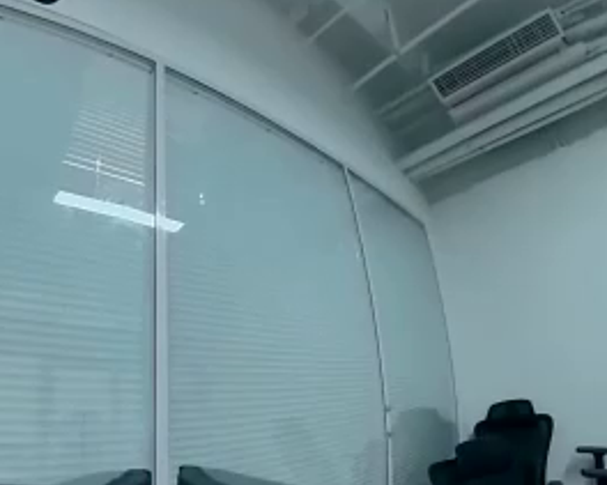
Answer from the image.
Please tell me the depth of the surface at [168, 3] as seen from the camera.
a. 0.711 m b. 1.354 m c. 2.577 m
b
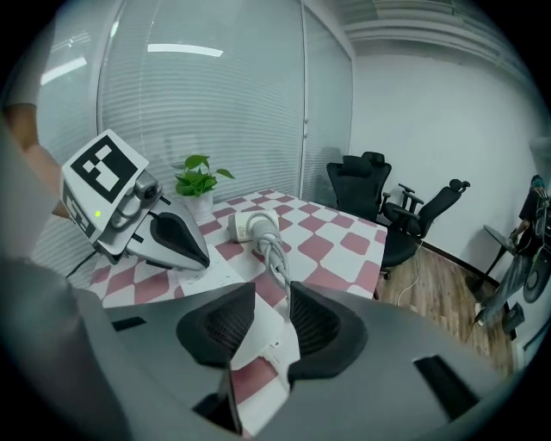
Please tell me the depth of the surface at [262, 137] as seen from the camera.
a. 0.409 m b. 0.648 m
b
